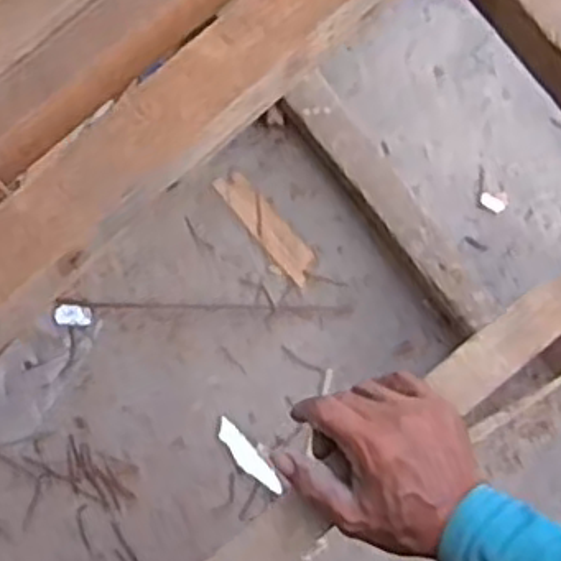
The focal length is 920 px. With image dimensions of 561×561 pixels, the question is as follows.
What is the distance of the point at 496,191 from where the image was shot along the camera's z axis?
1580 millimetres

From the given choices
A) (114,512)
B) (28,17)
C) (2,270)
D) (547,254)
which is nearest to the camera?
(2,270)

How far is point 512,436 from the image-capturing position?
148.0cm

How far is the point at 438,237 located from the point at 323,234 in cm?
18.3

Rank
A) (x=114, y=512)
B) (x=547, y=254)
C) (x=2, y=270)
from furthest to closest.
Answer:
(x=547, y=254), (x=114, y=512), (x=2, y=270)

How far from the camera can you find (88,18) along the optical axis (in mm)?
711

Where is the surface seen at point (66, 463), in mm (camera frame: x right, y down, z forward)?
(-334, 286, 1423)

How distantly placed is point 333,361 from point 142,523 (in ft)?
1.28

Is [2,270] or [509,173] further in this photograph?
[509,173]

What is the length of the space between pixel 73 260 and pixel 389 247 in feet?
2.98

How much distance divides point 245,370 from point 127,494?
0.27 meters

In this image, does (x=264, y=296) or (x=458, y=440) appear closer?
(x=458, y=440)

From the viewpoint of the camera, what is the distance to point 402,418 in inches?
23.68

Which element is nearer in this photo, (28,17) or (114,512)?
(28,17)

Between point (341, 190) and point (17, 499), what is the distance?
71.3cm

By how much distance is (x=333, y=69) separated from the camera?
161.0cm

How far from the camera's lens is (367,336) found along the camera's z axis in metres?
1.50

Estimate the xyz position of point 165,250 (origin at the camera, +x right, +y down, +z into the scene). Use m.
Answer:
(-0.191, -0.049, 1.516)

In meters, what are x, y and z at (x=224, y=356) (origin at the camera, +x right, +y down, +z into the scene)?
(-0.090, 0.121, 1.478)

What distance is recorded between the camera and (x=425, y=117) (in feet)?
5.29

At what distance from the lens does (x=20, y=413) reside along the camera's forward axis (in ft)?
4.69

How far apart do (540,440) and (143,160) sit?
102.8 cm

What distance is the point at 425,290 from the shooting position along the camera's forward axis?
4.868 ft
